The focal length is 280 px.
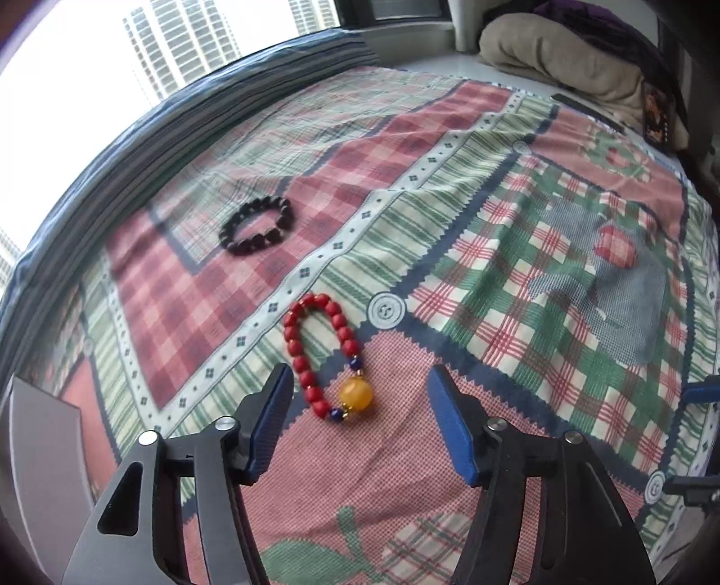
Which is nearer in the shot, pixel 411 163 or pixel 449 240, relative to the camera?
pixel 449 240

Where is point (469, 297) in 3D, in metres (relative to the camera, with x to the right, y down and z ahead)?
(0.068, 0.000, 0.160)

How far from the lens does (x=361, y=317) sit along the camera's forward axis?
0.565 feet

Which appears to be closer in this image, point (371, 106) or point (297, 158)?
point (297, 158)

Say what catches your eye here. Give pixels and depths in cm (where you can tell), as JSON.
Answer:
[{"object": "red bead bracelet", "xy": [320, 355]}, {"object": "patchwork bedspread", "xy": [494, 288], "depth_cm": 16.2}, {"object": "white box wall", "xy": [40, 450]}, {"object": "beige cushion", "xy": [558, 50]}, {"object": "dark bead bracelet", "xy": [256, 226]}, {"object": "large amber bead", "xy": [357, 393], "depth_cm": 13.6}]

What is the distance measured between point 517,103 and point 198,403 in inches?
20.71

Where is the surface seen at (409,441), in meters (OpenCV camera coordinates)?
(0.027, 0.074, 0.128)

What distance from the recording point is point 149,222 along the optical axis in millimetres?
288

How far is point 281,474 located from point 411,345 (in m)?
0.106

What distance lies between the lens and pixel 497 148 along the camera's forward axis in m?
0.241

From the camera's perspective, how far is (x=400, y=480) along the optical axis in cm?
11.8

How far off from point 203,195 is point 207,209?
2.9cm

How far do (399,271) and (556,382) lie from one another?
12.3 cm

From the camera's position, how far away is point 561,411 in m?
0.115

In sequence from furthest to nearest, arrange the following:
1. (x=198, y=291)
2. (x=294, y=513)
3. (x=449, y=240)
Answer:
1. (x=198, y=291)
2. (x=449, y=240)
3. (x=294, y=513)

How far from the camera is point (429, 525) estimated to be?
0.101 meters

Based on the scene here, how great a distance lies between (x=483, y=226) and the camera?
192 millimetres

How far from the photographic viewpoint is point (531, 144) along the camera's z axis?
0.239 meters
